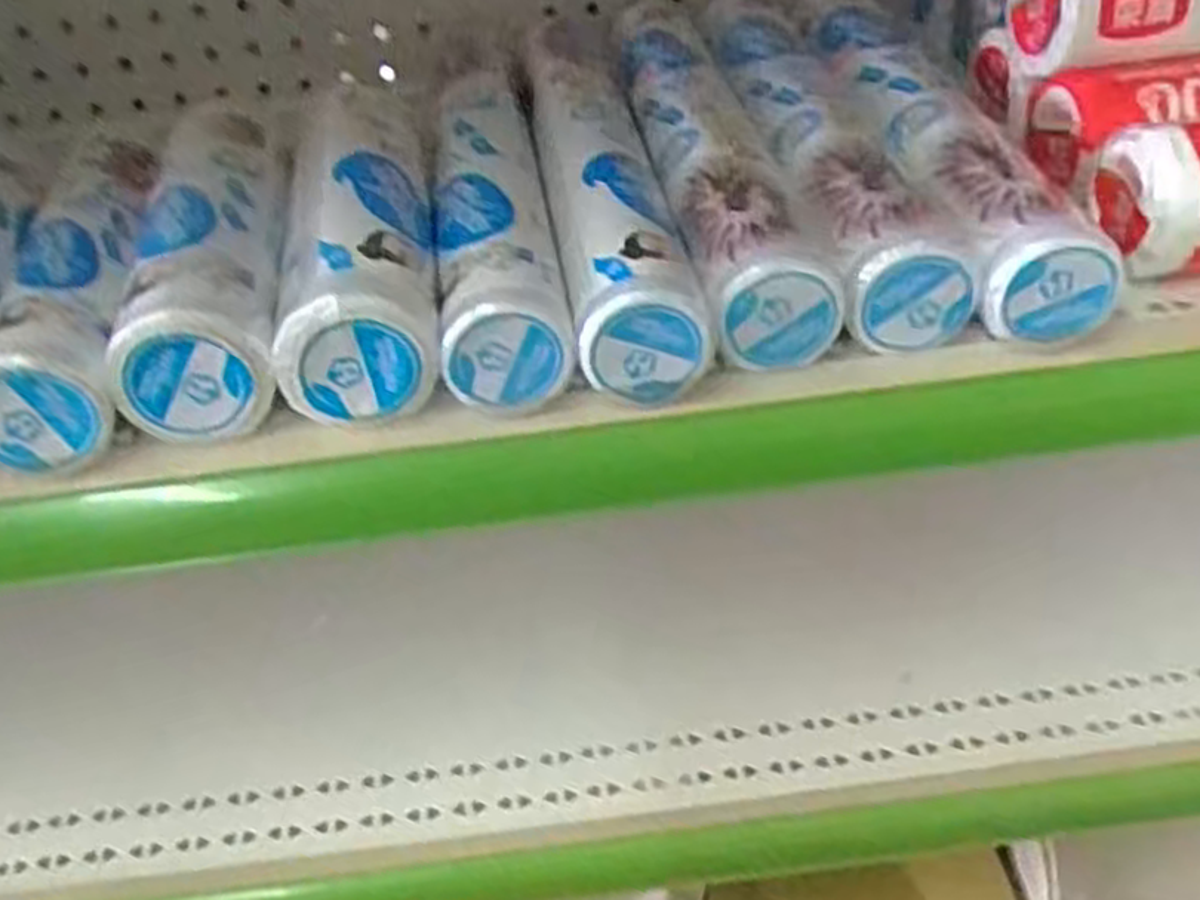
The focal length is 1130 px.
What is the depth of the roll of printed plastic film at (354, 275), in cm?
45.7
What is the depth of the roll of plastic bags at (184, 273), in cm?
46.2
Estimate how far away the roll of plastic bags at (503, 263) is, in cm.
47.8
